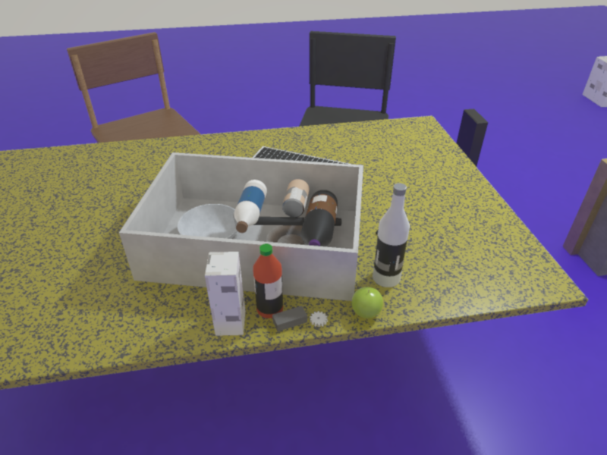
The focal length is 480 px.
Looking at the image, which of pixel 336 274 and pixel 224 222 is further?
pixel 224 222

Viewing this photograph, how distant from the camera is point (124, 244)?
1242mm

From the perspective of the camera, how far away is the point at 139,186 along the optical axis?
5.516 ft

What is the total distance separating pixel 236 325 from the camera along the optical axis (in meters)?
1.16

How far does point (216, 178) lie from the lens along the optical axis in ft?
5.09

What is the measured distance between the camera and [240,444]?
162.9 centimetres

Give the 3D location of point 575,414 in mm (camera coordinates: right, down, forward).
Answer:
(963, 662, 1712)

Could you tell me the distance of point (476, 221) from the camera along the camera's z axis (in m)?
1.53

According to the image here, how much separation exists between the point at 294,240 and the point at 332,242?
113 mm

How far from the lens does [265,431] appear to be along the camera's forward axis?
1.66 metres

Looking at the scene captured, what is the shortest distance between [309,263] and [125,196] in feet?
2.54

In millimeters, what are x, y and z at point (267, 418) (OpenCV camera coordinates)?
(-127, 672, 1701)

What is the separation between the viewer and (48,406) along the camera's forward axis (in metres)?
1.74

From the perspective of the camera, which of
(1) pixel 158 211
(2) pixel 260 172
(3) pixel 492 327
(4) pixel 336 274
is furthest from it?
(3) pixel 492 327

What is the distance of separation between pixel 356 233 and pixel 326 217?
0.460 ft

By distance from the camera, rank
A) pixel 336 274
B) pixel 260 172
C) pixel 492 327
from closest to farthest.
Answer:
1. pixel 336 274
2. pixel 260 172
3. pixel 492 327

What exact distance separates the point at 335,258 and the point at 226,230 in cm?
43.9

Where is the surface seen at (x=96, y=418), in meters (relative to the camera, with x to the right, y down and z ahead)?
(-0.727, 0.674, 1.699)

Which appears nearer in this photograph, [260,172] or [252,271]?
[252,271]

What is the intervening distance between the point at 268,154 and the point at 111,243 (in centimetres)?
66.3

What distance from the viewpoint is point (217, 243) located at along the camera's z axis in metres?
1.20

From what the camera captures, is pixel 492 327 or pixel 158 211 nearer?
pixel 158 211

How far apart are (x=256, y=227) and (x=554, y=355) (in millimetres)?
1307
